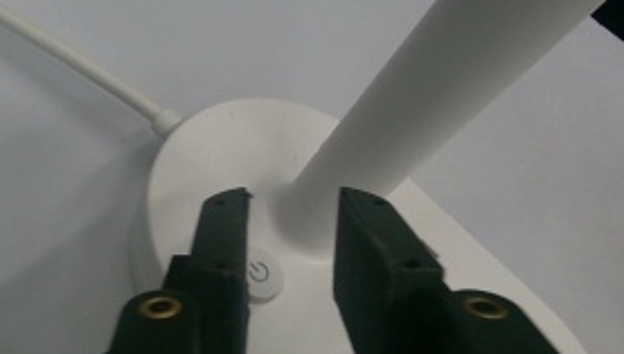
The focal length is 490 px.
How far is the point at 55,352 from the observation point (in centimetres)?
12.5

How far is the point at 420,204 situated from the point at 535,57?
93mm

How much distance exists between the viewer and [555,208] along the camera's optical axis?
27.9cm

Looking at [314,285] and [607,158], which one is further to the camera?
[607,158]

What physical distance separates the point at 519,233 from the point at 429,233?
97 millimetres

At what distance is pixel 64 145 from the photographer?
0.16 metres

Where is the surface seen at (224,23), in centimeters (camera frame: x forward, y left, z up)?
(23.9, 4.4, 7.5)

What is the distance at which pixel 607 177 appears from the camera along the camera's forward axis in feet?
1.07

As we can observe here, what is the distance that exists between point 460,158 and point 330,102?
7.6 cm

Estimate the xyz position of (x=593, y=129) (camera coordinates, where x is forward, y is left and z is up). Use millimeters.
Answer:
(352, -185, 31)

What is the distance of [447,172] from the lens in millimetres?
253

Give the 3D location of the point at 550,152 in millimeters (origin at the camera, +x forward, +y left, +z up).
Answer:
(310, -140, 14)

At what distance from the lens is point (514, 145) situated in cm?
29.6

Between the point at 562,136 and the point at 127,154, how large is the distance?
271 mm

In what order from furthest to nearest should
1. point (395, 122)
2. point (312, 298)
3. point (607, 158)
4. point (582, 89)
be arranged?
1. point (582, 89)
2. point (607, 158)
3. point (312, 298)
4. point (395, 122)

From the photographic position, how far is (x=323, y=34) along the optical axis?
10.69 inches

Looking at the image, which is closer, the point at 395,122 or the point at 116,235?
the point at 395,122

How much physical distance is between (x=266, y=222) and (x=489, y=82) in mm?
74

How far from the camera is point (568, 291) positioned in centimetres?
24.4

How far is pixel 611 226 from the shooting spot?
294 millimetres

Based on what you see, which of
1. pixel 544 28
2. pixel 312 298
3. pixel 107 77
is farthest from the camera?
pixel 107 77
